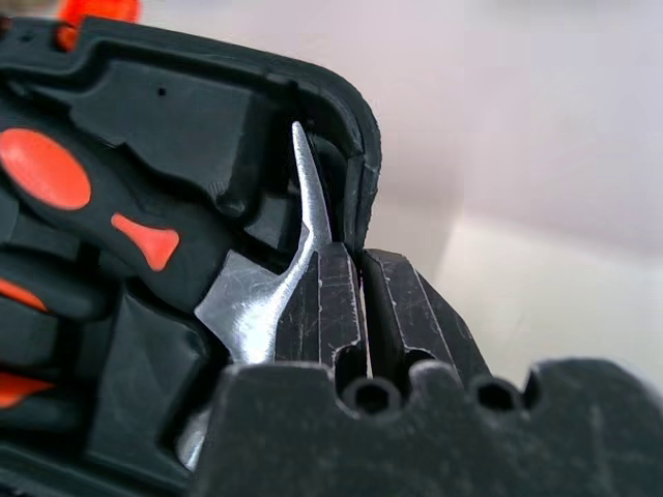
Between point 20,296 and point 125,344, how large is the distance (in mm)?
40

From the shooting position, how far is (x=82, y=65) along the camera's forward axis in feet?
0.424

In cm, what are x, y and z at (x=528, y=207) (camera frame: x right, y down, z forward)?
(8.3, -1.6, 16.7)

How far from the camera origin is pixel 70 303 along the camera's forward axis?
13.3 cm

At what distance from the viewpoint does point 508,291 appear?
0.500 ft

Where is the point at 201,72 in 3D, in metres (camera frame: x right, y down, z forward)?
(-0.039, -0.055, 0.128)

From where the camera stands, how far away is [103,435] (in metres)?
0.126

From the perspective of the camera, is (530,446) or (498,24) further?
(498,24)

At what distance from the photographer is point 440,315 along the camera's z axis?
0.075 metres

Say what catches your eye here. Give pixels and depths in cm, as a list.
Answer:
- hammer (258,294): 12.3 cm

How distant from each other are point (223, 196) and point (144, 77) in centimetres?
4.8

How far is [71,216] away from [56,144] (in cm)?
2.4

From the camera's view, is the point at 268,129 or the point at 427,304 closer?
the point at 427,304

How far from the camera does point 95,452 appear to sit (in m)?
0.126

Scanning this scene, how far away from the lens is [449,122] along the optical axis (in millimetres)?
191

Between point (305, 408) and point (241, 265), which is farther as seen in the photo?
point (241, 265)

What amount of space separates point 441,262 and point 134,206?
0.366 ft

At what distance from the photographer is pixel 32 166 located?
12.9 centimetres
